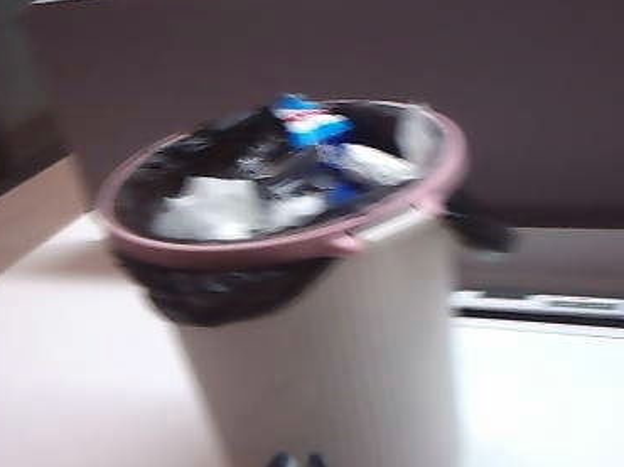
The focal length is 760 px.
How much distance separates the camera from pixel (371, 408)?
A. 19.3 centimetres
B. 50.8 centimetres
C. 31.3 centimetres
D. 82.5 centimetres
B.
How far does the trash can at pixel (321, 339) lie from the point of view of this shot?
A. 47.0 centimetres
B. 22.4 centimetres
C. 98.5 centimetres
A.
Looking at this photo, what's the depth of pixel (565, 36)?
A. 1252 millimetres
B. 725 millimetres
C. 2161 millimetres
B.
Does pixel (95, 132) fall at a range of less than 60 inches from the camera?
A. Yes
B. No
A.
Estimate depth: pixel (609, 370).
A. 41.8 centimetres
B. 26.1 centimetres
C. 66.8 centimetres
C.
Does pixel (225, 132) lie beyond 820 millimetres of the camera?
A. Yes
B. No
B.
